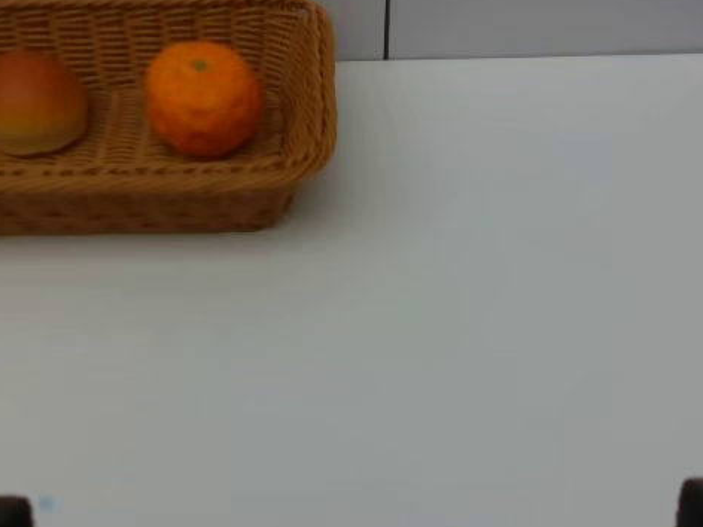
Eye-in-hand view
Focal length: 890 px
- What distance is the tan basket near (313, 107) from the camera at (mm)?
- 529mm
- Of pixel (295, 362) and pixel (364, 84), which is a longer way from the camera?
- Pixel (364, 84)
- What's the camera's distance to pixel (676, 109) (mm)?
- 626mm
